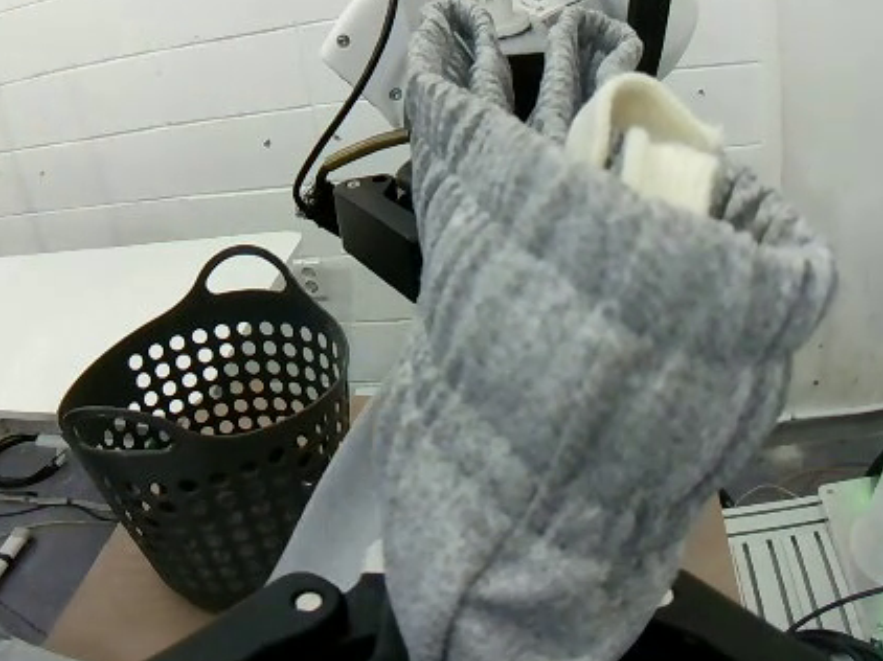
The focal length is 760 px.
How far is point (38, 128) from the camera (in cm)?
189.7
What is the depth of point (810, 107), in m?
1.500
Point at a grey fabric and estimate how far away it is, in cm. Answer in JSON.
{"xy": [641, 371], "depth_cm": 6.7}
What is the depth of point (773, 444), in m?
1.751
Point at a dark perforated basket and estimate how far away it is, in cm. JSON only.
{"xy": [227, 469], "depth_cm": 50.9}
